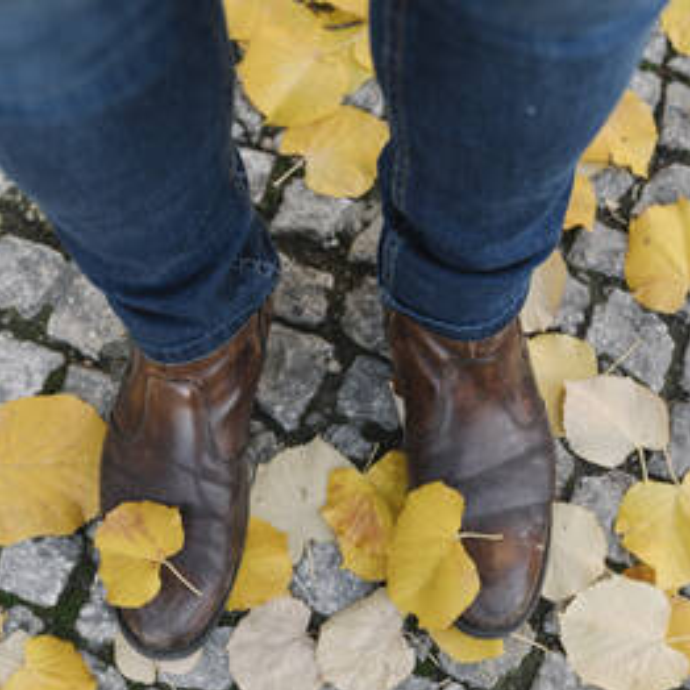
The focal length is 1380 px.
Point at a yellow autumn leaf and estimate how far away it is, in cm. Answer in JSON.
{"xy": [35, 470], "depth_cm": 97.3}
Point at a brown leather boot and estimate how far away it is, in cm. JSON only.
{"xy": [190, 477], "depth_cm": 91.4}
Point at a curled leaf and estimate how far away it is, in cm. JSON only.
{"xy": [135, 551], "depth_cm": 91.1}
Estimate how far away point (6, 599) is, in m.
0.95
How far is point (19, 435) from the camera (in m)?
0.97
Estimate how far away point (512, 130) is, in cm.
65.2
